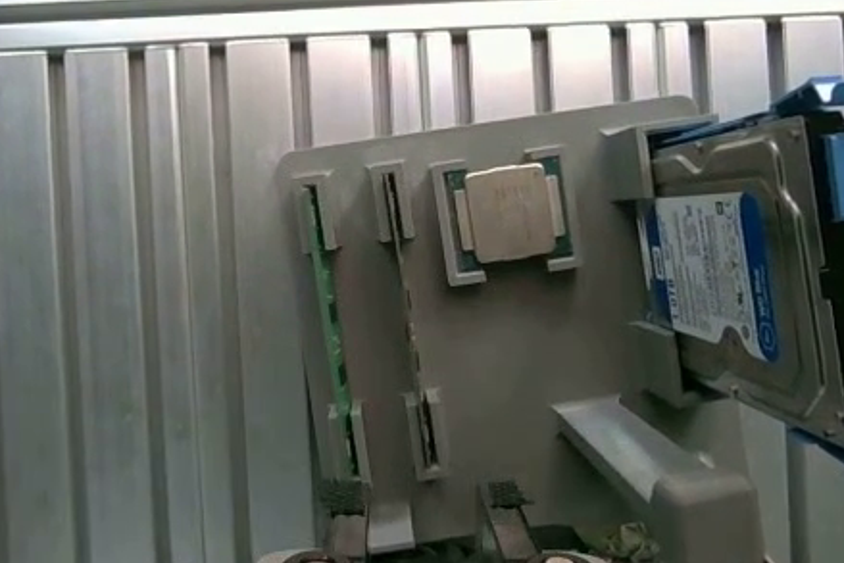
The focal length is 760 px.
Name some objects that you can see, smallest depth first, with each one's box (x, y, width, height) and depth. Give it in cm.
- green circuit board: [308, 186, 52, 291]; 34.5 cm
- computer processor chip: [463, 163, 100, 100]; 35.4 cm
- gray plastic tray: [279, 96, 417, 452]; 36.7 cm

